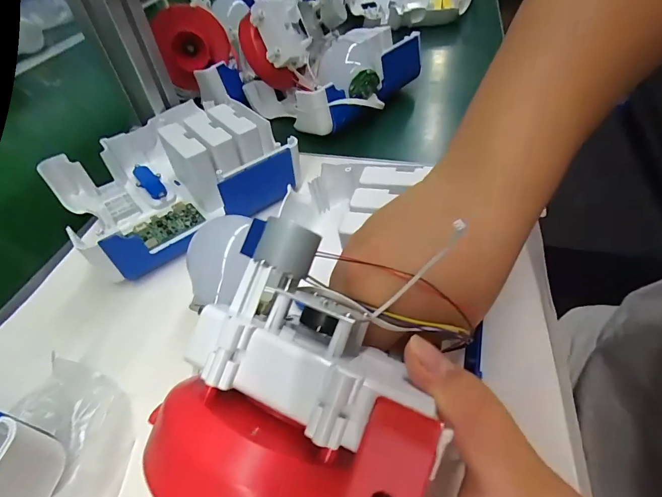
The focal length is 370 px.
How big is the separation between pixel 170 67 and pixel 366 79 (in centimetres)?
23.6

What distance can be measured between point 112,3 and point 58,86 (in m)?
0.64

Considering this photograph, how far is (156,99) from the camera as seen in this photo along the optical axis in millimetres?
358

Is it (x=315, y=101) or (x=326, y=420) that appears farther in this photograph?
(x=315, y=101)

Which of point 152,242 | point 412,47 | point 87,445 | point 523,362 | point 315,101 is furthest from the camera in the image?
point 412,47

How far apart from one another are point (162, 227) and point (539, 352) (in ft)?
0.98

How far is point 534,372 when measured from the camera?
233 mm

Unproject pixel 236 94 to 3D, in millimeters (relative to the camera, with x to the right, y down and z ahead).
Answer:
(-113, -185, 443)

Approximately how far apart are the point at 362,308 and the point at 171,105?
0.33 metres

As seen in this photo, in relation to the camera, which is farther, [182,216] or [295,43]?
[295,43]

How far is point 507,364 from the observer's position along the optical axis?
0.25m

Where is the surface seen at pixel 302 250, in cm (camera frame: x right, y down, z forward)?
(-1.1, 0.1, 14.3)

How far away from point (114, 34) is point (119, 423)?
0.30m

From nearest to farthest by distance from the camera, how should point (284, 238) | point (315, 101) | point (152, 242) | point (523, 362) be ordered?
point (284, 238) < point (523, 362) < point (152, 242) < point (315, 101)

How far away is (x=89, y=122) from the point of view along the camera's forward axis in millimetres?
845

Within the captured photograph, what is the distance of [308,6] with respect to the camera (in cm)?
39.6

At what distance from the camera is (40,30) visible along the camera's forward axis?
699 millimetres

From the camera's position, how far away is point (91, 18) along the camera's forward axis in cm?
30.5

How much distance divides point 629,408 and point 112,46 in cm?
48.4

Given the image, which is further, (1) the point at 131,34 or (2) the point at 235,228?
(1) the point at 131,34

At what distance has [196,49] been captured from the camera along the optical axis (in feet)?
1.46

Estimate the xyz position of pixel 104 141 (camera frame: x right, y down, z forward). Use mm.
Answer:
(-206, -97, 335)

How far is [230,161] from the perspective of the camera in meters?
0.31
